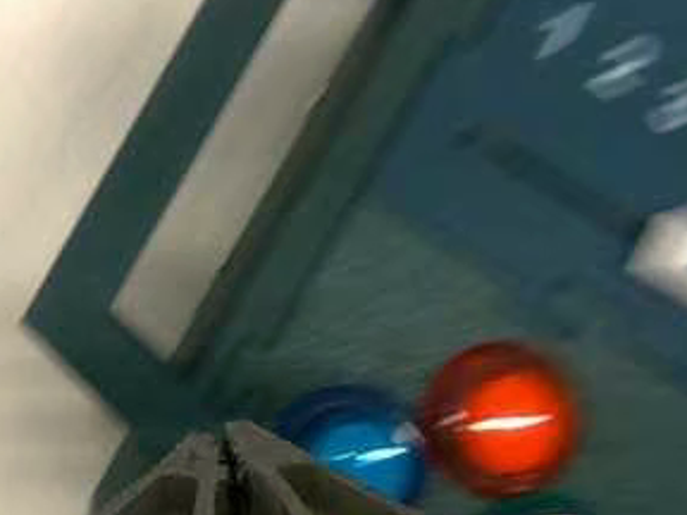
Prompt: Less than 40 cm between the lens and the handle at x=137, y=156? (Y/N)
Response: Y

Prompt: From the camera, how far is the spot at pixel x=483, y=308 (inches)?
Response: 9

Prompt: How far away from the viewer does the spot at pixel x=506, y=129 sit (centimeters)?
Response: 23

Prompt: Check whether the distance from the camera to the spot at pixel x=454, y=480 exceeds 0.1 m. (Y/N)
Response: Y

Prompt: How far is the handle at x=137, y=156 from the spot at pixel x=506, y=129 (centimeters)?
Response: 8

